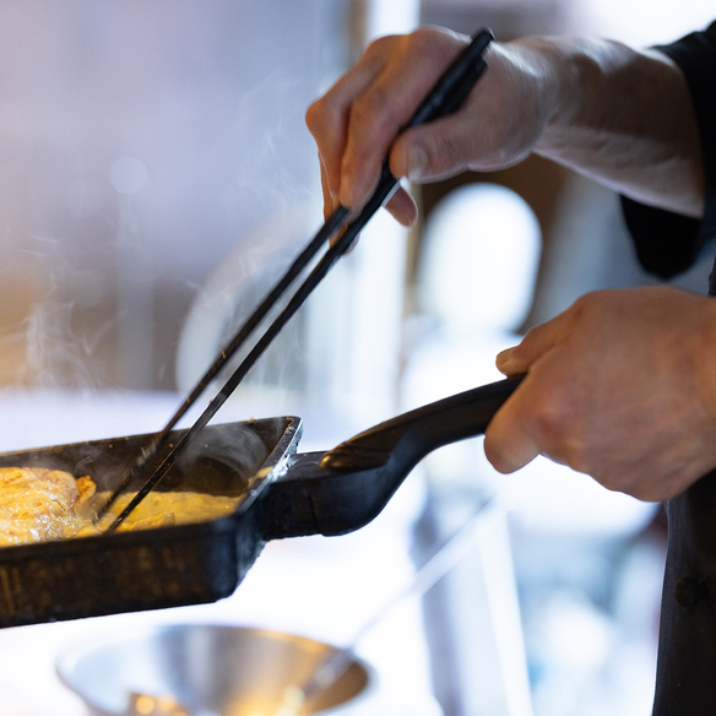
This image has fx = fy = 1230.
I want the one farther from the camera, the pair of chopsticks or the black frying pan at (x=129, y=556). the pair of chopsticks
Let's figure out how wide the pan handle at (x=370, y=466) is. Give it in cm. 2.9 centimetres
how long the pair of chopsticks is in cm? 29.5 centimetres
